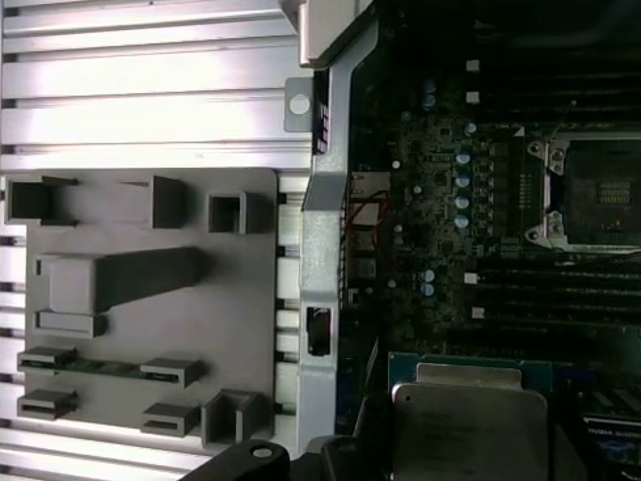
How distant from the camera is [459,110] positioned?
33.9 cm

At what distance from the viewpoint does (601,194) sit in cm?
32.5

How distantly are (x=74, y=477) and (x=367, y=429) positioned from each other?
0.39 meters

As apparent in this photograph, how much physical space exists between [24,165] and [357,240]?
0.30 metres

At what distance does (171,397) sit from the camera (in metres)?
0.40

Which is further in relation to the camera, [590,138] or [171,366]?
[171,366]

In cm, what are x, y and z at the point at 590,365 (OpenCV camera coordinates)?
(16.9, 7.8, 33.1)

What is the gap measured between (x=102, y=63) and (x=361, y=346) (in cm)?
31.2

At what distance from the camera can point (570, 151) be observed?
0.33 meters

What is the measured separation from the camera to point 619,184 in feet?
1.06

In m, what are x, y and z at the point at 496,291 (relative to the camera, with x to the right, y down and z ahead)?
(0.112, 0.033, 0.337)

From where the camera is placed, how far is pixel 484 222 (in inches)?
13.37

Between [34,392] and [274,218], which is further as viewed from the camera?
[34,392]

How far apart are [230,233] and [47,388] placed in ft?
0.67

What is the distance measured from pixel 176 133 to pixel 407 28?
0.648ft

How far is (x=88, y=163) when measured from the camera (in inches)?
16.47

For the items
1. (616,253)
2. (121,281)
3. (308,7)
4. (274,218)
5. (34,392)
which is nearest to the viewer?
(308,7)

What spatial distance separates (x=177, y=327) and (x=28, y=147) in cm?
20.5

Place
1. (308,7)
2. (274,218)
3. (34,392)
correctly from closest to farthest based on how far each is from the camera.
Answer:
1. (308,7)
2. (274,218)
3. (34,392)

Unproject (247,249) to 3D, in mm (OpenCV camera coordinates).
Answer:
(-55, 7, 386)

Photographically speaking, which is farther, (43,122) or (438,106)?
(43,122)

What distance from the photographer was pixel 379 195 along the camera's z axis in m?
0.33

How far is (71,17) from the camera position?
1.372 ft
